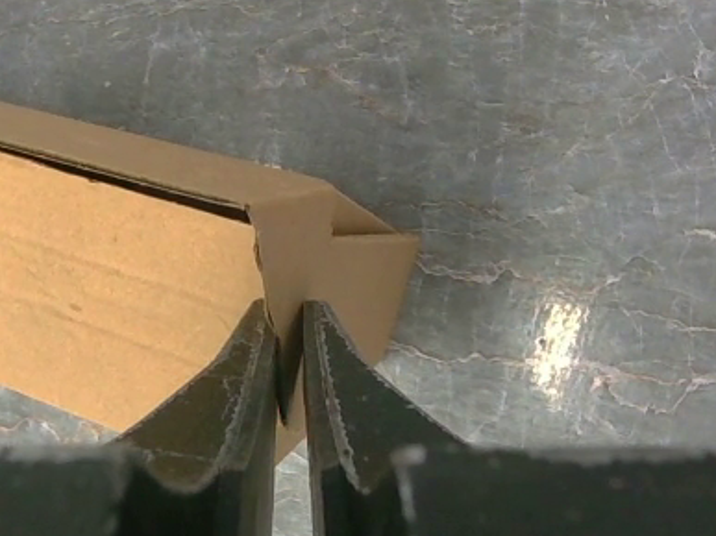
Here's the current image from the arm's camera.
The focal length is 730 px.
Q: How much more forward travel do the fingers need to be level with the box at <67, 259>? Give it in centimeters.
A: 2.9 cm along the approach axis.
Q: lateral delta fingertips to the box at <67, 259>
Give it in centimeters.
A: Roughly 5.6 cm to the left for the box at <67, 259>.
